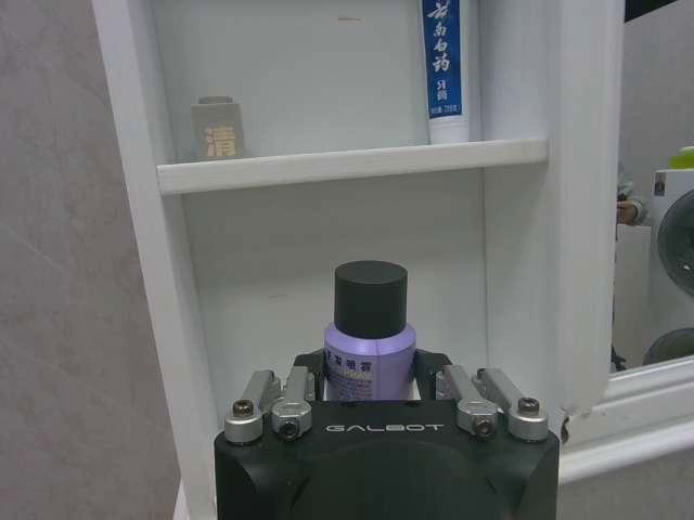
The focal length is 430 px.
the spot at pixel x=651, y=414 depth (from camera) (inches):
13
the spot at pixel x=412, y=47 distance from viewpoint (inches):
14
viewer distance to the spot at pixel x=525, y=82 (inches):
12
